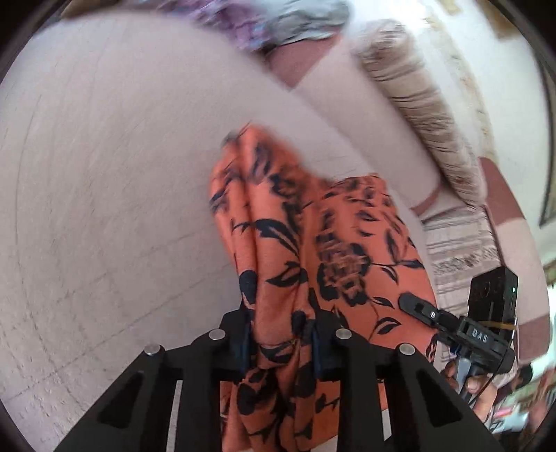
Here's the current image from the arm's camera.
Prompt: How much more depth does the point seen at [416, 101] have than the point at [117, 311] in centimetres?
Response: 30.9 centimetres

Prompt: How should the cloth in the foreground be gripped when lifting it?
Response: Gently but securely, avoiding snags.

Prompt: Camera-to-bed seen at [104, 156] range in centimetres?
Response: 12.2 centimetres

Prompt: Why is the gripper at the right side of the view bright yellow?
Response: The gripper at the right is not yellow; it is black.

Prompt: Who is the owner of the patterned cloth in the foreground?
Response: The photo cannot show that.

